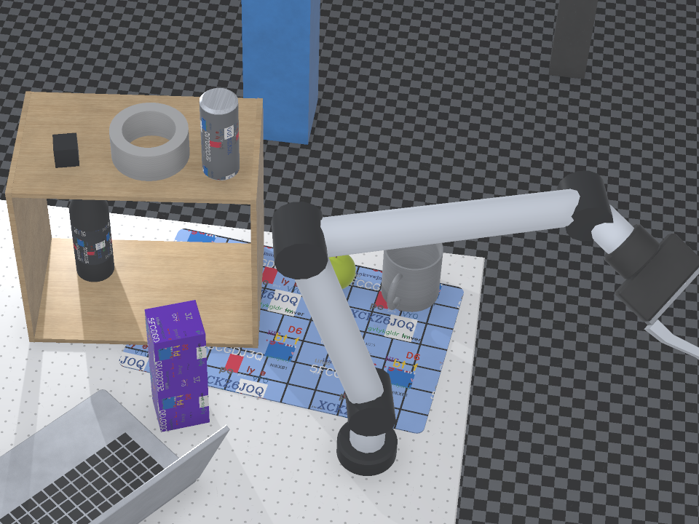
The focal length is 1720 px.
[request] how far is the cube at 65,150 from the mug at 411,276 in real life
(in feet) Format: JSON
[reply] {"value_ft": 1.9}
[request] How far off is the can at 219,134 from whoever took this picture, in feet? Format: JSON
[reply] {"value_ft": 7.7}
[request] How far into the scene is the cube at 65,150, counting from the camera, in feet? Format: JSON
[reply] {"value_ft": 7.9}
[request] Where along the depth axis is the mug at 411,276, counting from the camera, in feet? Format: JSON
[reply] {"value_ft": 8.7}
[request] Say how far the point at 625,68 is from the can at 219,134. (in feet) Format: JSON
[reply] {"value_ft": 7.1}
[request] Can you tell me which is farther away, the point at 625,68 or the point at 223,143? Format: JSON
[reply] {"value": "point at 625,68"}
